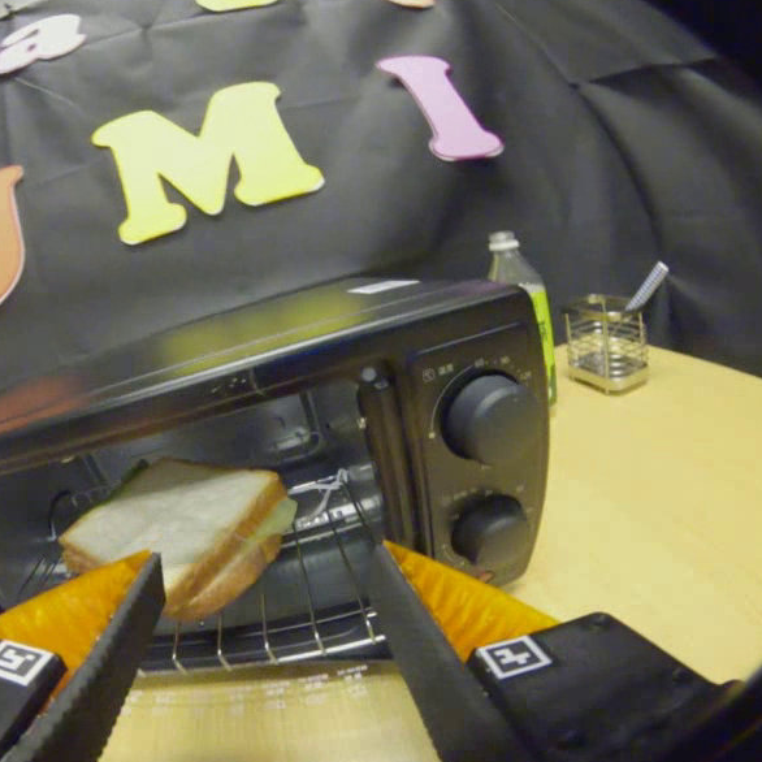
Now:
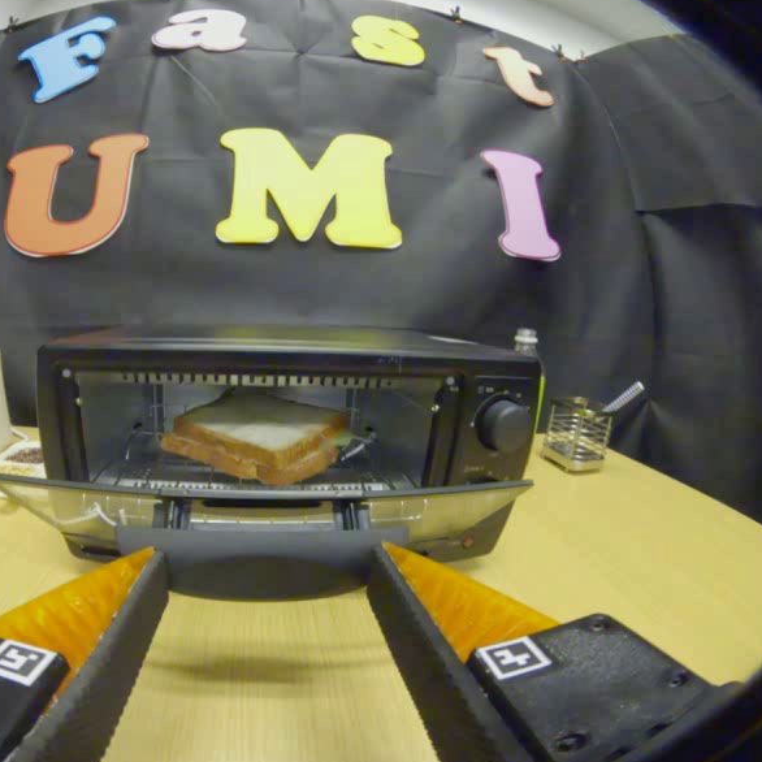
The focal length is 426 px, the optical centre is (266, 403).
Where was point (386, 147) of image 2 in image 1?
[272, 88]
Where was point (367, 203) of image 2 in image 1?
[271, 151]
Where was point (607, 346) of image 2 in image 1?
[600, 228]
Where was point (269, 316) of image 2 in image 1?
[212, 307]
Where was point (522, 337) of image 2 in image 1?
[498, 244]
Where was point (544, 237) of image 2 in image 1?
[479, 132]
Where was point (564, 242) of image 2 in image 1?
[504, 132]
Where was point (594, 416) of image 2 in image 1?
[621, 317]
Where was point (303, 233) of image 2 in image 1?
[213, 206]
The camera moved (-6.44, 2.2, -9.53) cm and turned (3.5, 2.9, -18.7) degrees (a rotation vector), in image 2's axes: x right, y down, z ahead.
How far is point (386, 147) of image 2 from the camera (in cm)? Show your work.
Match in image 1: (272, 88)
Lens distortion: too large to triangulate
Estimated depth ≈ 67.6 cm
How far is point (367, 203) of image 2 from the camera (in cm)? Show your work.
Match in image 1: (271, 151)
Lens distortion: too large to triangulate
Estimated depth ≈ 68.5 cm
